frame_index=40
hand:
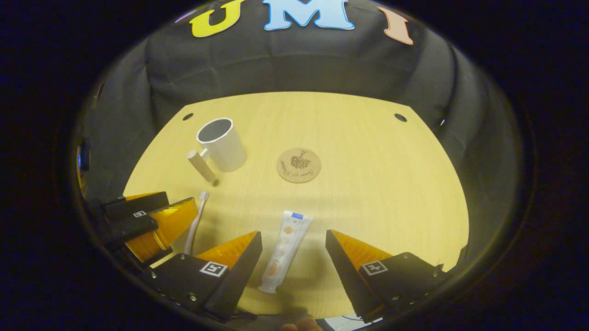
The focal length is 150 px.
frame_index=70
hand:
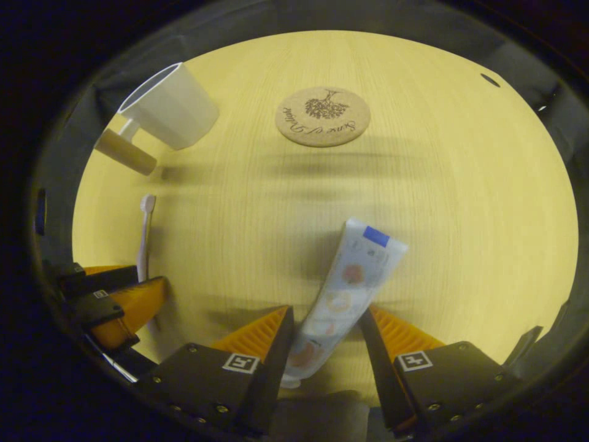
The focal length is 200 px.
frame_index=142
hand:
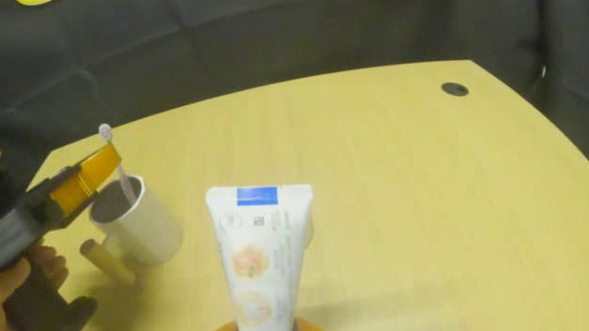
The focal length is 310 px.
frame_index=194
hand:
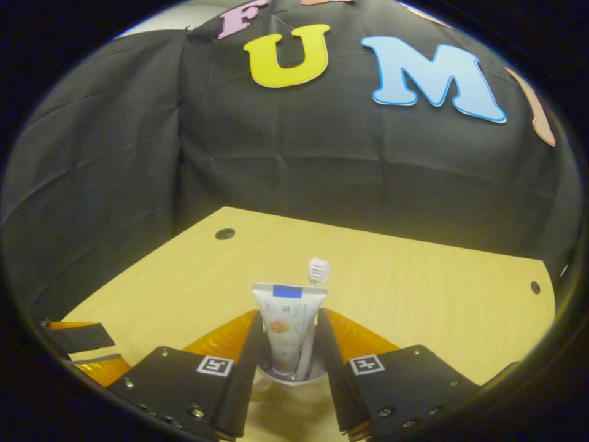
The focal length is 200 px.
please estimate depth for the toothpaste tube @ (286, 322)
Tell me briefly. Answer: Depth: 0.110 meters.
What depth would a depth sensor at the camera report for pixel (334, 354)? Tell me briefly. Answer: Close to 0.076 meters.
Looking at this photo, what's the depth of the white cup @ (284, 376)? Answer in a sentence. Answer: I'd estimate 0.104 meters.
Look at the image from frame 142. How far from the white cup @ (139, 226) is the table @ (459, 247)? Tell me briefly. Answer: Estimated: 0.349 meters.
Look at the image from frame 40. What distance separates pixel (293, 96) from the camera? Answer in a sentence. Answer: It's 0.533 meters away.
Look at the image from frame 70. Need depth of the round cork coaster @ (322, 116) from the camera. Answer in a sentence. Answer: The camera is 0.169 meters from the round cork coaster @ (322, 116).
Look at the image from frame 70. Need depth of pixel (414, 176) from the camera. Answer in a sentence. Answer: Pixel (414, 176) sits about 0.145 meters away.
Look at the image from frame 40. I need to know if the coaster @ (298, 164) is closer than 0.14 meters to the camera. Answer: no
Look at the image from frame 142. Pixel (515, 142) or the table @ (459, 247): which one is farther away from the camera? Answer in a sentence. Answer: Pixel (515, 142) is more distant.
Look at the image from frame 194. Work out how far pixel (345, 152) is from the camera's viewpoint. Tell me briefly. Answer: Depth: 0.486 meters.
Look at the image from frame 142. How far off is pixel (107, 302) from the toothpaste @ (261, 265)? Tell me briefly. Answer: Around 0.324 meters, point to point.
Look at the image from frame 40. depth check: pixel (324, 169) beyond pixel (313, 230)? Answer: yes
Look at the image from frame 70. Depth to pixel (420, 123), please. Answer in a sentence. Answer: I'd estimate 0.151 meters.
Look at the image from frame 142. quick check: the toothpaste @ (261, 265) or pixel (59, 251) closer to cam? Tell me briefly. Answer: Should be the toothpaste @ (261, 265).
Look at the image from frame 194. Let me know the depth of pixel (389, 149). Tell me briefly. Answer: 0.427 meters from the camera.
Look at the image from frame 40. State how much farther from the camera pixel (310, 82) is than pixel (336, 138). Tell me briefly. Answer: By about 0.178 meters.
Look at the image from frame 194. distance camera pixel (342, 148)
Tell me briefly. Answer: Looks like 0.485 meters.
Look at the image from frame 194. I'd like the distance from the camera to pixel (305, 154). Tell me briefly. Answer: 0.540 meters or so.
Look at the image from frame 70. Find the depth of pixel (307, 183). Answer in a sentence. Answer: It's 0.161 meters away.
